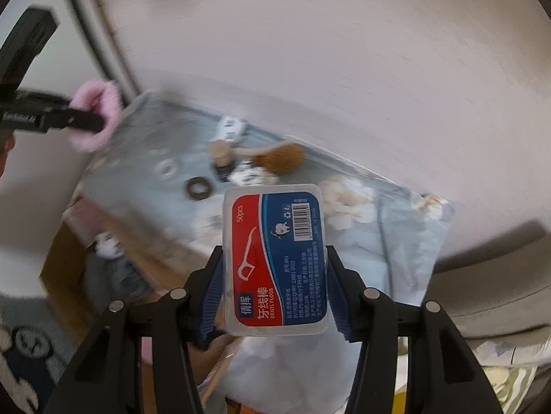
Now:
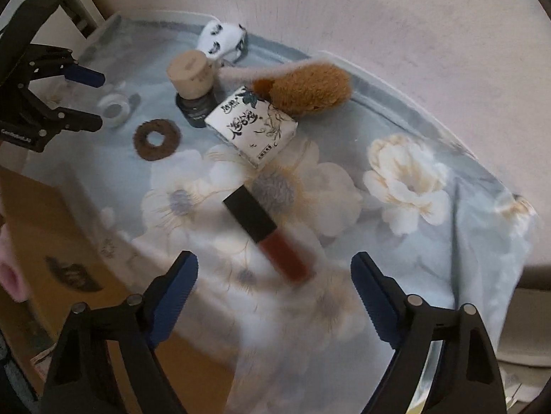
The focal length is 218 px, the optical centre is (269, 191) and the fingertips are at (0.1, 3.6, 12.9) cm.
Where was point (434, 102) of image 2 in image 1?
[351, 153]
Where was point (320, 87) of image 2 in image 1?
[289, 157]
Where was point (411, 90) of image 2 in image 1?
[337, 149]
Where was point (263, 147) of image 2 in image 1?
[261, 190]
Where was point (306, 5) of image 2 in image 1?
[278, 110]
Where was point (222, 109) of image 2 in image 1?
[237, 171]
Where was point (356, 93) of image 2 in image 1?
[309, 156]
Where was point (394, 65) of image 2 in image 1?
[326, 138]
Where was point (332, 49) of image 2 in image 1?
[294, 133]
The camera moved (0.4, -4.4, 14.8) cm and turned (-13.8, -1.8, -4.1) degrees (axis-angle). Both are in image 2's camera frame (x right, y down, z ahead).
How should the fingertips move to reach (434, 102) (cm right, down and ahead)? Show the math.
In image 1: (351, 153)
Lens distortion: too large to triangulate
Estimated depth: about 12.9 cm
Right of the camera: about 13.5 cm
Down from the camera: about -7.2 cm
From the fingertips = (right, down, depth) - fingertips = (13.5, -7.2, 12.9) - (0.1, 3.6, 12.9) = (13.4, -10.8, 0.0) cm
Would the fingertips close on that exact spot? no
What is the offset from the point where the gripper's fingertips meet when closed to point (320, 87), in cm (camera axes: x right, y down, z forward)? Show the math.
In image 1: (289, 157)
Lens distortion: too large to triangulate
Estimated depth: about 14.5 cm
Right of the camera: about 3.8 cm
Down from the camera: about -7.6 cm
From the fingertips = (right, down, depth) - fingertips = (3.8, -7.6, 14.5) - (0.1, 3.6, 12.9) = (3.7, -11.2, 1.6) cm
Would the fingertips close on that exact spot? no
